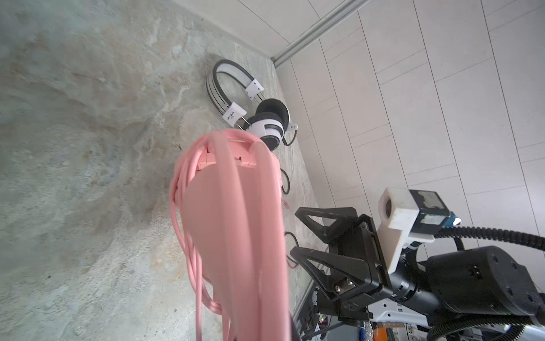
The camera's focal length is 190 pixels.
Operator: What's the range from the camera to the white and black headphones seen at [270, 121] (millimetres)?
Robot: 419
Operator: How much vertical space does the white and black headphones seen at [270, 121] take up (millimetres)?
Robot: 101
